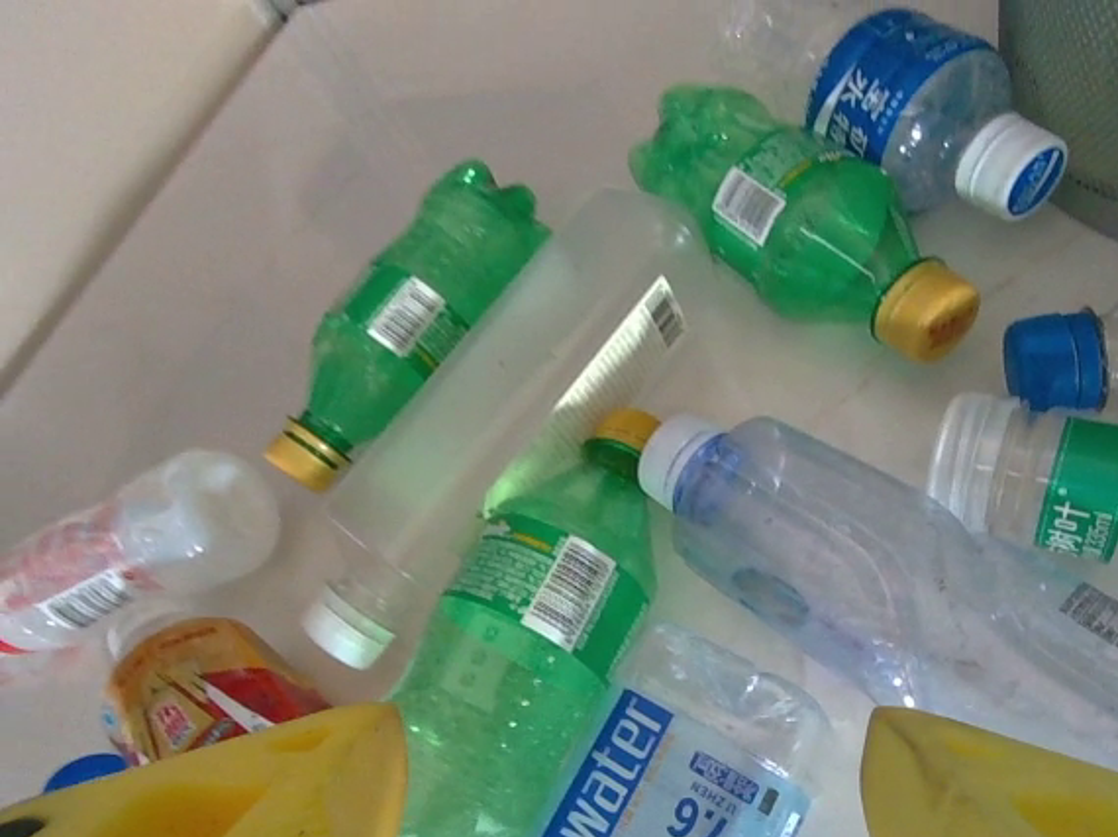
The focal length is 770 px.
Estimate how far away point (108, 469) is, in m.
0.42
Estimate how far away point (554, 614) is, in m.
0.22
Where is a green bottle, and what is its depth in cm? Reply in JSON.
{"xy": [434, 283], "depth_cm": 31.8}
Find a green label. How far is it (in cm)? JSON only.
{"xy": [1087, 500], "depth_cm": 19.2}
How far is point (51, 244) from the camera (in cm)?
57.2
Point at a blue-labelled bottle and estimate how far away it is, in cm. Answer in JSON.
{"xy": [663, 834], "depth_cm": 17.7}
